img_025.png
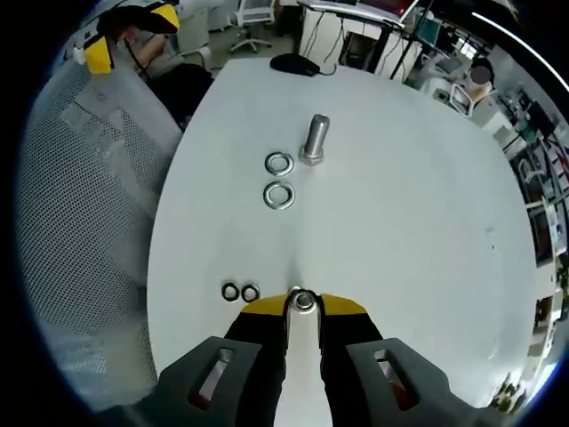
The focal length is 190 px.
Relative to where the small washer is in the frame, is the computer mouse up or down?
Up
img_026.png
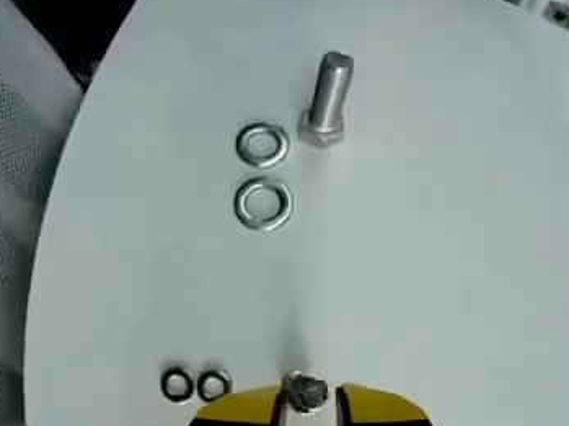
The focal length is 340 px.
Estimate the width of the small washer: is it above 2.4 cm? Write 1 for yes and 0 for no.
1
